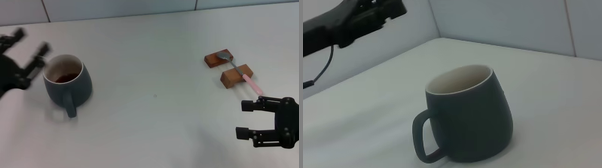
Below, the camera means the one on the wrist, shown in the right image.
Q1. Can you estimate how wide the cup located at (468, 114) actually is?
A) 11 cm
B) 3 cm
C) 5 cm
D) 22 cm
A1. A

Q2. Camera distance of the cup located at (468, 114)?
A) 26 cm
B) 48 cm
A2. B

